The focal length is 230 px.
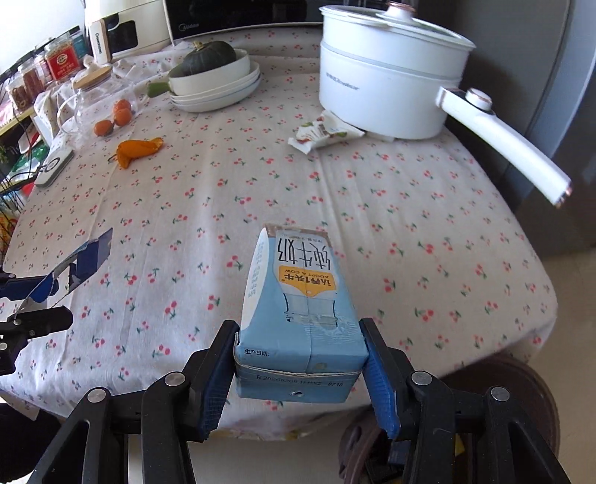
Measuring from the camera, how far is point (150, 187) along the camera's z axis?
1.072 ft

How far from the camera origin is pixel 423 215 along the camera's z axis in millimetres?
285

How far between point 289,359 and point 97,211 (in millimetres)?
373

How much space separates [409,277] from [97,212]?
411 millimetres

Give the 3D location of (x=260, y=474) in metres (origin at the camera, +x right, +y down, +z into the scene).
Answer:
(-0.065, 0.407, 0.346)

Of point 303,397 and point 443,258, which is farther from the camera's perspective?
point 443,258

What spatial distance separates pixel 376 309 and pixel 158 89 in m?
0.52

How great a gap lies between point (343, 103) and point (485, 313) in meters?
0.34

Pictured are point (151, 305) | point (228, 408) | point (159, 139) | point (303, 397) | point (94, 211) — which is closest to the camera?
point (303, 397)

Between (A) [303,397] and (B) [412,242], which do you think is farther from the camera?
(B) [412,242]

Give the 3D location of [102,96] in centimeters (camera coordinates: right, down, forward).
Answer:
(-39.3, -30.7, 36.2)

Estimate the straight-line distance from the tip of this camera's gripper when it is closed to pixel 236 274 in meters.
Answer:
0.13

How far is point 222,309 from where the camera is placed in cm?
22.2

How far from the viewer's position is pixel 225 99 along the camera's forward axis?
15.40 inches

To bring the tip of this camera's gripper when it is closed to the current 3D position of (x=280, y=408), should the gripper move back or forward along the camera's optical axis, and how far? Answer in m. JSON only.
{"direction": "forward", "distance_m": 0.043}

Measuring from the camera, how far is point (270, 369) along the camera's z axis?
93mm

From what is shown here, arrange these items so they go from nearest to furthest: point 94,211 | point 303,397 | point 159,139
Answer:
point 303,397
point 94,211
point 159,139

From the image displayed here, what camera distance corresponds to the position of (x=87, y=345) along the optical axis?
0.650ft

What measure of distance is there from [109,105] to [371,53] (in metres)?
0.50

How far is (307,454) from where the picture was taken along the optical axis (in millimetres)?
373

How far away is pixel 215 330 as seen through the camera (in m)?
0.21

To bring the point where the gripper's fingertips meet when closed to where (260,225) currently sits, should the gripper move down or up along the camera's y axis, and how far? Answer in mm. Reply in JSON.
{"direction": "up", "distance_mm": 60}

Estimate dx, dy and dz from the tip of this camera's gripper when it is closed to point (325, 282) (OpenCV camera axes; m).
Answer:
(0.012, -0.021, -0.007)

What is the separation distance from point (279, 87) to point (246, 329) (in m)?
0.54

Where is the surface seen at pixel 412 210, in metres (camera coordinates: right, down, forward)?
(0.137, -0.045, 0.289)

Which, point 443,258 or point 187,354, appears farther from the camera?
point 443,258

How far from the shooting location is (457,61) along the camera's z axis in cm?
24.4
